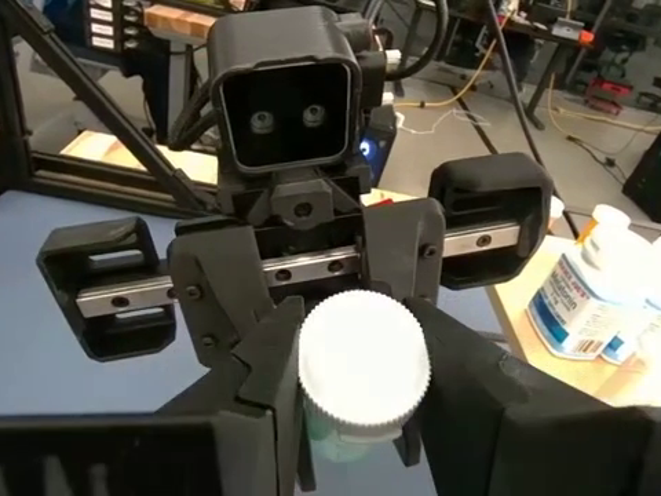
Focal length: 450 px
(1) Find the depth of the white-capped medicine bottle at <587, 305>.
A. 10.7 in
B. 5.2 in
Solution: A
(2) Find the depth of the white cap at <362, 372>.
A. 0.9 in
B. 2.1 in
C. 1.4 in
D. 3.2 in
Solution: D
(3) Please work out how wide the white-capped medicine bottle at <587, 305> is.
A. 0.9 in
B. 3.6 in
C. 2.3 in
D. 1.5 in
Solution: C
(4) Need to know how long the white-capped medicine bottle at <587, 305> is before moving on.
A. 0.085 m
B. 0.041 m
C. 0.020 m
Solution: A
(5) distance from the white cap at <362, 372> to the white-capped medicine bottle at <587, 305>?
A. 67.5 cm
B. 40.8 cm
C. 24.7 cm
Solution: C
